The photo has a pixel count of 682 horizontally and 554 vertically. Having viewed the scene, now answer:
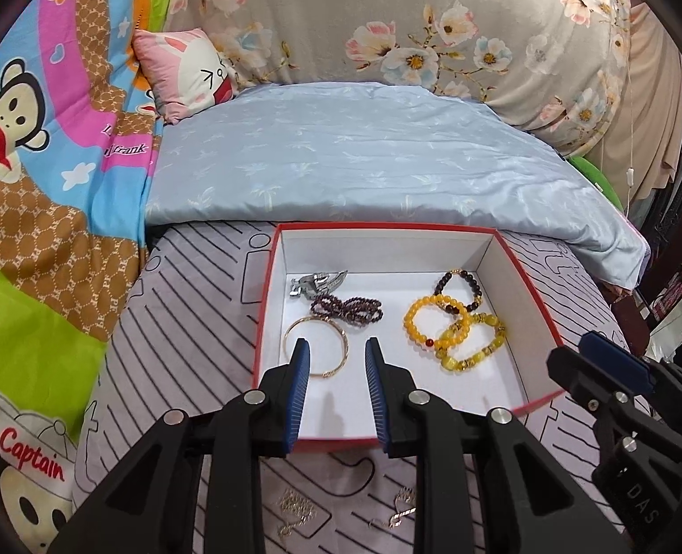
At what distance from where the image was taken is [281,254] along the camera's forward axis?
253 mm

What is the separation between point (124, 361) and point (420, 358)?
27.8 cm

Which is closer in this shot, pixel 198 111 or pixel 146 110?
pixel 146 110

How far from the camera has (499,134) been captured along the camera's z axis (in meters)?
0.717

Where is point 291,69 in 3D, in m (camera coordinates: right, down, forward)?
(-0.180, -0.769, 0.787)

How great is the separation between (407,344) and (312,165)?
29.1cm

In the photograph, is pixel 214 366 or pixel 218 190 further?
pixel 218 190

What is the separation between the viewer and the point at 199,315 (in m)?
0.241

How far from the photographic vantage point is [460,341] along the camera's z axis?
0.739 feet

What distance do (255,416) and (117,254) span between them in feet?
1.142

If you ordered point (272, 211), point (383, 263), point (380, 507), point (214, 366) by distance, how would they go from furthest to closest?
point (272, 211)
point (383, 263)
point (214, 366)
point (380, 507)

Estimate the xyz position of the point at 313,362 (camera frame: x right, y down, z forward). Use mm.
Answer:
(-23, 71, 220)

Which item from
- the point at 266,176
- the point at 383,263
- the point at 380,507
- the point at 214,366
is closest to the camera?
the point at 380,507

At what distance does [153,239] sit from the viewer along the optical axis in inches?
13.03

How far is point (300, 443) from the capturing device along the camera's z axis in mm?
128

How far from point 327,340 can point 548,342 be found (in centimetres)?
19.5

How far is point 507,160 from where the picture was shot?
524 mm

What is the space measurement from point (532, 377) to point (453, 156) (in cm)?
43.8

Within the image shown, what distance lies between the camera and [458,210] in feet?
1.110

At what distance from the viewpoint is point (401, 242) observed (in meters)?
0.265

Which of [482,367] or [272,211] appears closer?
[482,367]

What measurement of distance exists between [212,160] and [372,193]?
273 mm

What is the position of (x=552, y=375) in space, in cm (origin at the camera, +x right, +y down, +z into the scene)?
(10.4, 4.8, 9.8)
